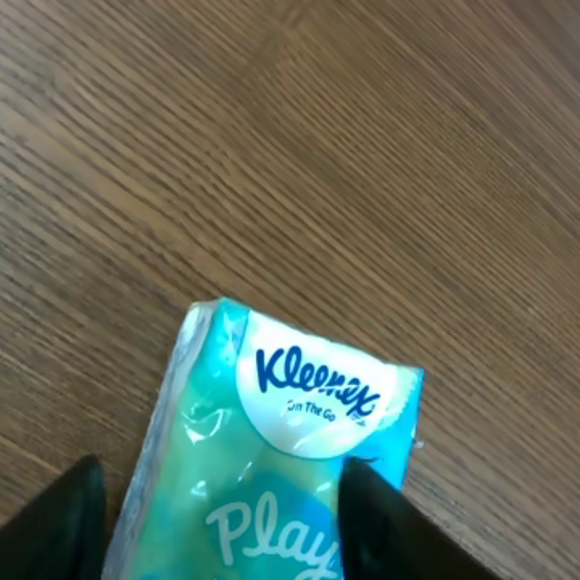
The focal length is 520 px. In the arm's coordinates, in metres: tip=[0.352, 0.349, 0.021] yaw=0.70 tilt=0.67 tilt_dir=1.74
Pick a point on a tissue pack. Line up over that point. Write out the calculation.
Tissue pack: pixel (295, 400)
Spot straight below the gripper: (221, 480)
Gap right in the picture ≈ 0.013 m
Gap up in the picture ≈ 0.014 m
Picture right, in the arm's axes = (cos(yaw), sin(yaw)) = (cos(0.70), sin(0.70)) = (0.765, 0.644)
Picture up, in the arm's axes = (-sin(yaw), cos(yaw)) = (-0.644, 0.765)
Move = gap right × picture right + gap up × picture up = 0.013 × (0.765, 0.644) + 0.014 × (-0.644, 0.765) = (0.001, 0.019) m
New position = tip + move = (0.352, 0.349) + (0.001, 0.019) = (0.353, 0.368) m
Distance to move = √(0.001² + 0.019²) = 0.019 m
Lined up already (within 0.02 m)? 0.019 < 0.02, so yes
